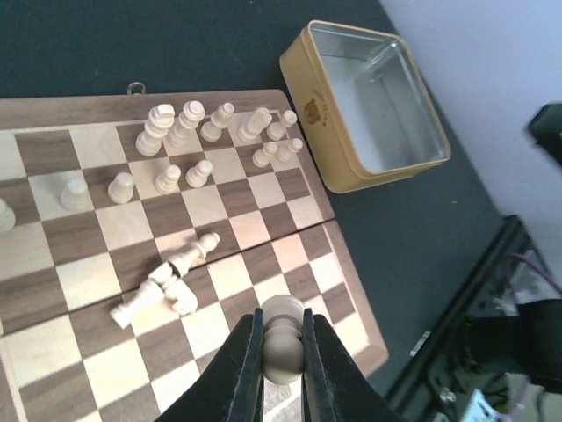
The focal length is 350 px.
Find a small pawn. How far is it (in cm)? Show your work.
Pixel: (276, 129)
Opposite edges: (270, 137), (294, 112)
Apparent size = √((294 - 270)² + (137 - 112)²) = 35 px
Actual size ≈ 3.3 cm
Distance from the camera = focal length × actual size / apparent size = 350 × 3.3 / 35 = 33.0 cm
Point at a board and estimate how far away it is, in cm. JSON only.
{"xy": [73, 264], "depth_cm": 21.2}
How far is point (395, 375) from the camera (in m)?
0.357
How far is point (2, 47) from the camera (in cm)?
25.0
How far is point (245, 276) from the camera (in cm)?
27.2
